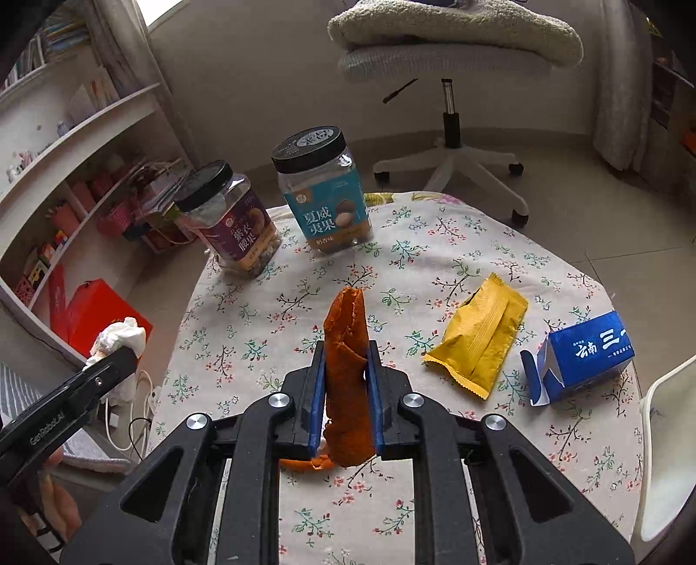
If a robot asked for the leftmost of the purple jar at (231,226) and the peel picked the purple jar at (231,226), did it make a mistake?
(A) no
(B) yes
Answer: A
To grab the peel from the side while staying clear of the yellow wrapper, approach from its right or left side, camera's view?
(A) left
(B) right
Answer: A
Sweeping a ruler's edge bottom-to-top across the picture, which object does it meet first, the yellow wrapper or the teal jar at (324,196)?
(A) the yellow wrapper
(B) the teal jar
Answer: A
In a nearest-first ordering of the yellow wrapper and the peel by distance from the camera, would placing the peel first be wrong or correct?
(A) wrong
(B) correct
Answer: B
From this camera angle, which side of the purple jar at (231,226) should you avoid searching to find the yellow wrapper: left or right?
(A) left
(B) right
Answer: A
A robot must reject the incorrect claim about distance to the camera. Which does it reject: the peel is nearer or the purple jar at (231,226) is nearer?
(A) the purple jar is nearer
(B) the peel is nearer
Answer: A
